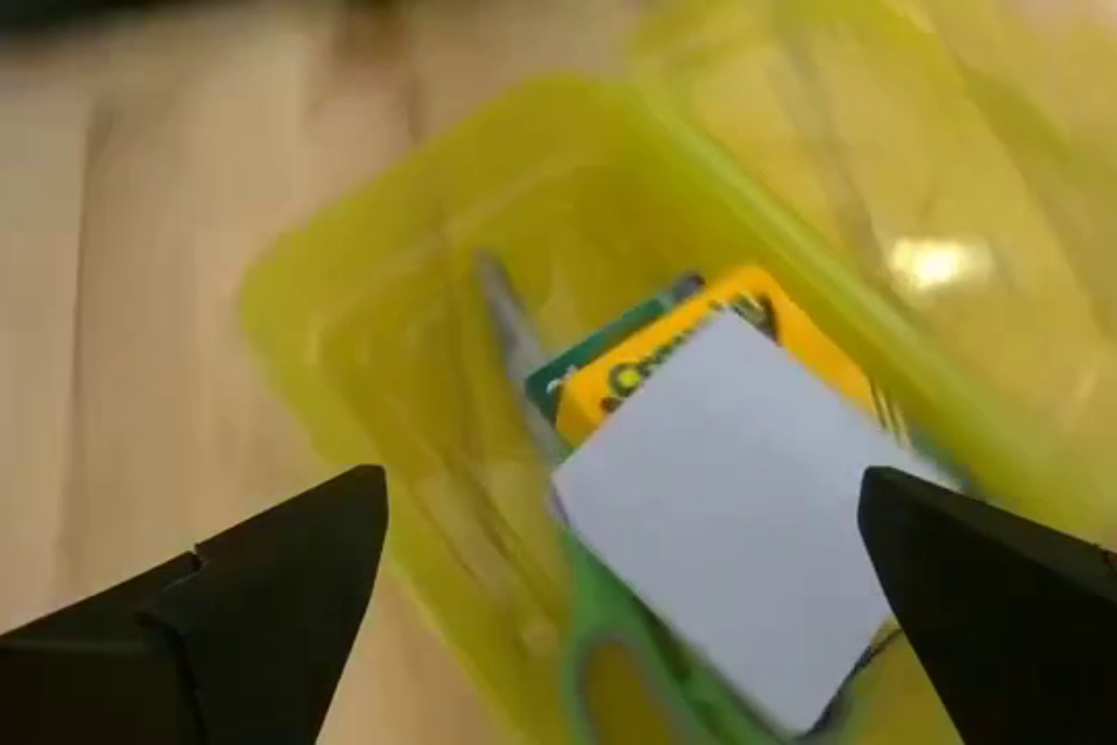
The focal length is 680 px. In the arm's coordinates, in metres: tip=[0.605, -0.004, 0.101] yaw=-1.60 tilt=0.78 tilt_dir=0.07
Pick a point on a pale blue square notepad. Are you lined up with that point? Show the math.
Pale blue square notepad: at (741, 508)
Where the gripper would land if lowered straight down: (631, 549)
Error right in the image ≈ 0.027 m
Error up in the image ≈ 0.010 m
Image right, in the arm's axes = (cos(yaw), sin(yaw)) = (cos(-1.60), sin(-1.60)) = (-0.029, -1.000)
Image up, in the arm's axes = (-sin(yaw), cos(yaw)) = (1.000, -0.029)
Move = error right * image right + error up * image up = 0.027 * (-0.029, -1.000) + 0.010 * (1.000, -0.029) = (0.009, -0.027) m
Goal = tip + move = (0.605, -0.004) + (0.009, -0.027) = (0.614, -0.031) m
Distance to move = sqrt(0.009^2 + (-0.027)^2) = 0.028 m
Lined up (within 0.02 m)? 0.028 >= 0.02, so no
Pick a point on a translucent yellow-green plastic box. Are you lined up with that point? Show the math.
Translucent yellow-green plastic box: at (387, 311)
Where the gripper would land if lowered straight down: (631, 549)
Error right in the image ≈ -0.081 m
Error up in the image ≈ 0.088 m
Image right, in the arm's axes = (cos(yaw), sin(yaw)) = (cos(-1.60), sin(-1.60)) = (-0.029, -1.000)
Image up, in the arm's axes = (-sin(yaw), cos(yaw)) = (1.000, -0.029)
Move = error right * image right + error up * image up = -0.081 * (-0.029, -1.000) + 0.088 * (1.000, -0.029) = (0.090, 0.078) m
Goal = tip + move = (0.605, -0.004) + (0.090, 0.078) = (0.695, 0.074) m
Distance to move = sqrt(0.090^2 + 0.078^2) = 0.119 m
Lined up (within 0.02 m)? 0.119 >= 0.02, so no
